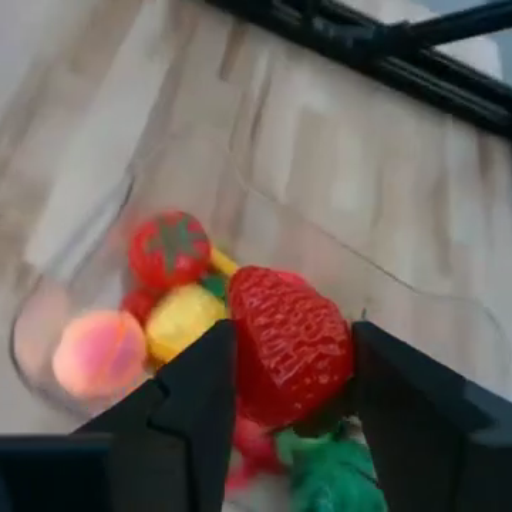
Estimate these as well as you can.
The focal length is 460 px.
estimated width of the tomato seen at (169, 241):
5.4 centimeters
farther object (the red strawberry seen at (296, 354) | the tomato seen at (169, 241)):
the tomato
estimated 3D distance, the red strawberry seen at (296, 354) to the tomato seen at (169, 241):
21.3 centimeters
